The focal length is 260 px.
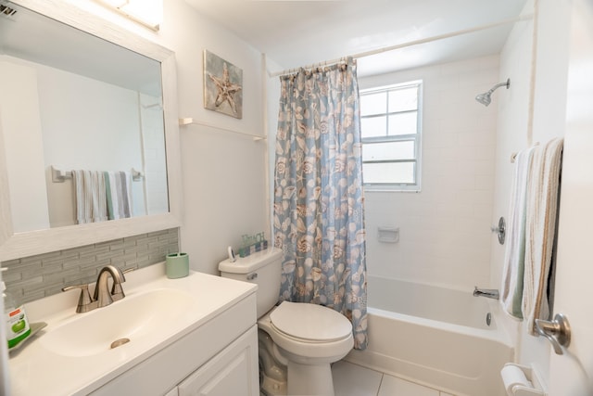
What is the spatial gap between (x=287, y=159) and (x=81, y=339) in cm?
148

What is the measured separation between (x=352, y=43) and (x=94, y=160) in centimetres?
173

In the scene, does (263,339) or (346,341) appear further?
(263,339)

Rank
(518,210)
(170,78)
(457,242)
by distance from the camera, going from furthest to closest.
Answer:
(457,242), (170,78), (518,210)

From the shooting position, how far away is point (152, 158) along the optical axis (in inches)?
48.3

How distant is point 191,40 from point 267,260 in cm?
135

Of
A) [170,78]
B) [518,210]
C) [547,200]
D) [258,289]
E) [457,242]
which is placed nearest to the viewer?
[547,200]

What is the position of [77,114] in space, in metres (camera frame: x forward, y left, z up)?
(0.98, 0.84, 0.32)

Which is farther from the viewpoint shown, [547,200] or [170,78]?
[170,78]

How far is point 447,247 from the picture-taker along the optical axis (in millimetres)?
2273

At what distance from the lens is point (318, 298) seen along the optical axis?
74.9 inches

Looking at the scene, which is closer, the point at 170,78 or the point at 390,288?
the point at 170,78

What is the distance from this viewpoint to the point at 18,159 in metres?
0.83

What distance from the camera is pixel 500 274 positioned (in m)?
1.72

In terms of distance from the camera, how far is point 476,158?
6.99ft

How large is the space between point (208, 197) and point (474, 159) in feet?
6.98

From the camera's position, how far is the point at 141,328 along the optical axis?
41.3 inches

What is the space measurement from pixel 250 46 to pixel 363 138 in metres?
1.38

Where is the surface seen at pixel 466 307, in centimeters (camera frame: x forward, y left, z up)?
(216, -143, -92)

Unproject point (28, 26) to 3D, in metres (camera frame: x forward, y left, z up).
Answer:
(0.87, 0.91, 0.58)

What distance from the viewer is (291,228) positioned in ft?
6.43

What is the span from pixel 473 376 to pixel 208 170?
6.66 feet

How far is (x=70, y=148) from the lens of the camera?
3.15 ft
